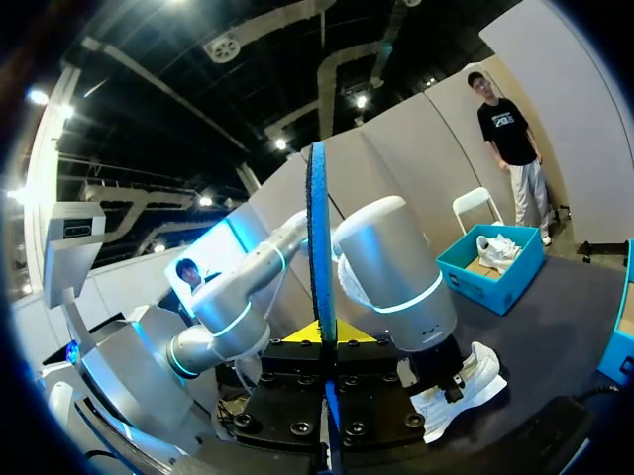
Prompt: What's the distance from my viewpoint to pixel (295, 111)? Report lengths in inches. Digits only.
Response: 180.0

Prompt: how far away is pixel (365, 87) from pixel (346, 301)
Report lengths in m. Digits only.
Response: 5.009

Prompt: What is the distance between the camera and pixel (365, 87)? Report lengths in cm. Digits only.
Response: 409.4

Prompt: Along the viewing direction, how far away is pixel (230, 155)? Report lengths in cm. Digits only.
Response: 484.8

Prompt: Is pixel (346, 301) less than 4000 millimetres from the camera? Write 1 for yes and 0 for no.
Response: 1

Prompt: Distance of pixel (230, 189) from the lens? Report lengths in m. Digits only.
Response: 5.406

